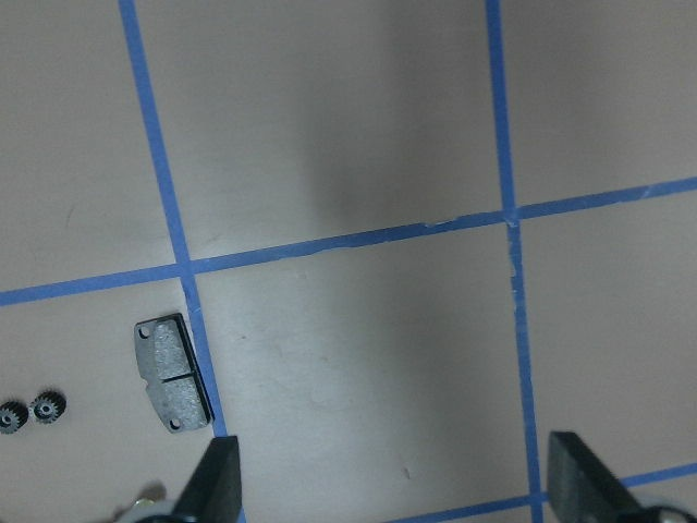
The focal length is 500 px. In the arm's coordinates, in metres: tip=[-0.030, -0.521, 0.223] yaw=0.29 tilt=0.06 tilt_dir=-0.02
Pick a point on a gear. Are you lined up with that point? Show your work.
Gear: at (13, 413)
Going straight down, the gripper lands at: (353, 302)
Gap right in the image ≈ -0.252 m
Gap up in the image ≈ -0.073 m
Image right, in the arm's axes = (cos(yaw), sin(yaw)) = (cos(0.29), sin(0.29)) = (0.958, 0.286)
Image up, in the arm's axes = (-sin(yaw), cos(yaw)) = (-0.286, 0.958)
Move = gap right · image right + gap up · image up = -0.252 · (0.958, 0.286) + (-0.073) · (-0.286, 0.958) = (-0.221, -0.142) m
Goal = tip + move = (-0.030, -0.521) + (-0.221, -0.142) = (-0.251, -0.663) m
Length of the move = √((-0.221)² + (-0.142)²) = 0.263 m
Lined up (within 0.02 m)? 0.263 ≥ 0.02, so no
